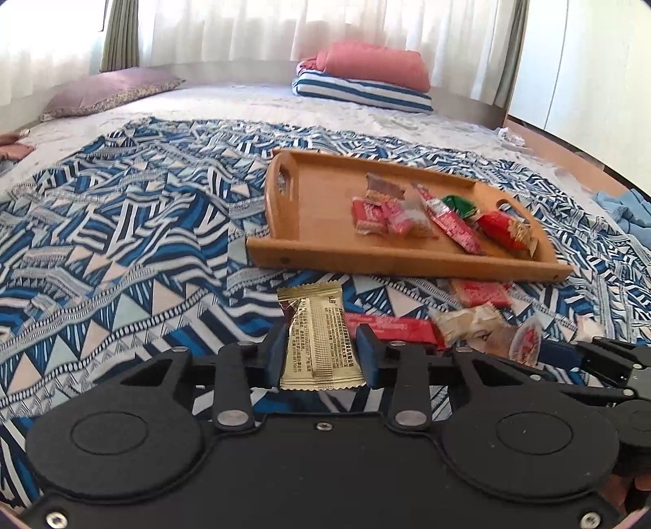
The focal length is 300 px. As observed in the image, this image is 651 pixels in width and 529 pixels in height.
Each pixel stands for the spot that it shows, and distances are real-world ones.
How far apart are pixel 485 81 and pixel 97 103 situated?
6.649ft

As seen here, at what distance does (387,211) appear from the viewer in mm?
305

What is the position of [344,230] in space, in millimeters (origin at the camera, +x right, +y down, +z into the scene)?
(21, -26, 305)

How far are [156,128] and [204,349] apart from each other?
1.988 ft

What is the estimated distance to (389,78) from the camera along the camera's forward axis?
3.898 ft

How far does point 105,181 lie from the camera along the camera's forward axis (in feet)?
1.109

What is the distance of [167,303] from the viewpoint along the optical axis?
0.616 ft

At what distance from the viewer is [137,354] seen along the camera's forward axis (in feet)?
0.493

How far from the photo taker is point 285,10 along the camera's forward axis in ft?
3.918

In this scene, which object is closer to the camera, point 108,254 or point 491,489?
point 491,489

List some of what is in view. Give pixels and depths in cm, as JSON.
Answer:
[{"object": "wooden tray", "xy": [407, 260], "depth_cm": 25.4}, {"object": "gold snack packet", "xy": [319, 338], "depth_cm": 14.8}]

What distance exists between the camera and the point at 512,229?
0.310m

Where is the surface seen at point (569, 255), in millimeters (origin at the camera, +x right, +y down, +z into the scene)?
(391, -2, 367)

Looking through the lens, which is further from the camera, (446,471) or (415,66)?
(415,66)

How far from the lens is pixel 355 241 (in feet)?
0.960

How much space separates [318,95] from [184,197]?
106.8 centimetres

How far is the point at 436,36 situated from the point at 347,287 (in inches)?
69.57

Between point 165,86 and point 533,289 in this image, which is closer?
point 533,289
